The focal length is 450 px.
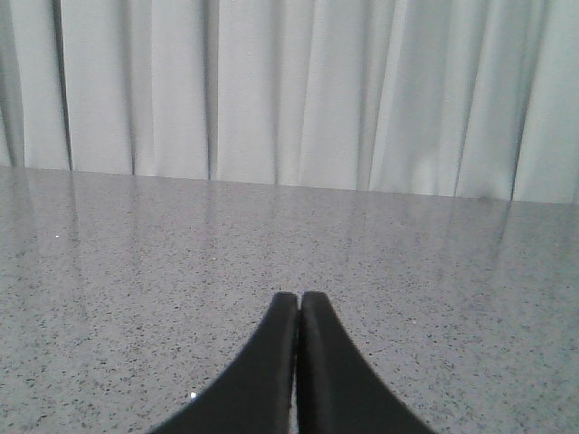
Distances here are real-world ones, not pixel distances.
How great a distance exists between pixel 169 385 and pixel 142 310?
96 mm

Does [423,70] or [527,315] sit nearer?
[527,315]

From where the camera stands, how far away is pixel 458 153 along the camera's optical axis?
736mm

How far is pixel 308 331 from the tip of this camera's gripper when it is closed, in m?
0.026

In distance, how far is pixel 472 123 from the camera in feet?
2.321

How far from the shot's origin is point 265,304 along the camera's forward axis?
38.3cm

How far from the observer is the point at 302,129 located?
2.389ft

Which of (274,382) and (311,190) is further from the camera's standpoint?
(311,190)

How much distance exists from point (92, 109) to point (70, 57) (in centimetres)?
8.6

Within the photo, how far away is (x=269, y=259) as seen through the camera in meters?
0.473

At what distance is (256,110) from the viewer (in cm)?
72.8

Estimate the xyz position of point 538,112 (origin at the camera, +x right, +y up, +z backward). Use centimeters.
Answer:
(40.3, 13.1, -70.0)

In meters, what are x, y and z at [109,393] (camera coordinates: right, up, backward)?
(-0.103, -0.120, -0.275)

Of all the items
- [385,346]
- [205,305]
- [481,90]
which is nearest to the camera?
[385,346]

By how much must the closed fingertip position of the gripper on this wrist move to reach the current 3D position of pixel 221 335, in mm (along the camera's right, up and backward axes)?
(-43, -74, -217)

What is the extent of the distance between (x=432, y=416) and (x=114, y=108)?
2.156ft

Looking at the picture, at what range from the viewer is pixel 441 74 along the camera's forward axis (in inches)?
28.07

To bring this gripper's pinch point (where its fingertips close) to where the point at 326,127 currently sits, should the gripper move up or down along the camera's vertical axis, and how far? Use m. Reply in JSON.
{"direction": "up", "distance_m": 0.142}

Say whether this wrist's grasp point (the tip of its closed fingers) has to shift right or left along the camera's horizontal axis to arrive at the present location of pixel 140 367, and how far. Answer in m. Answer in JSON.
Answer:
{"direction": "left", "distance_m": 0.092}

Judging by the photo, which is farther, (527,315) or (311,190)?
(311,190)

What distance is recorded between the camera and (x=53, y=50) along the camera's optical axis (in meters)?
0.727

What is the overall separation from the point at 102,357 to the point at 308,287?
18.7cm

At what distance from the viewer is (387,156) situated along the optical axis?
731 mm

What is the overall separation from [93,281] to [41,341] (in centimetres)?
9.1

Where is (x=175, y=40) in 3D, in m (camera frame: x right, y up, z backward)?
(-0.161, 0.244, -0.701)

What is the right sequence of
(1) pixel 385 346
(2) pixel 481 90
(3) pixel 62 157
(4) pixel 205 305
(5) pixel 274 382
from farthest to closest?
(3) pixel 62 157, (2) pixel 481 90, (4) pixel 205 305, (1) pixel 385 346, (5) pixel 274 382

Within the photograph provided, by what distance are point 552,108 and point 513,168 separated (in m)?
0.107
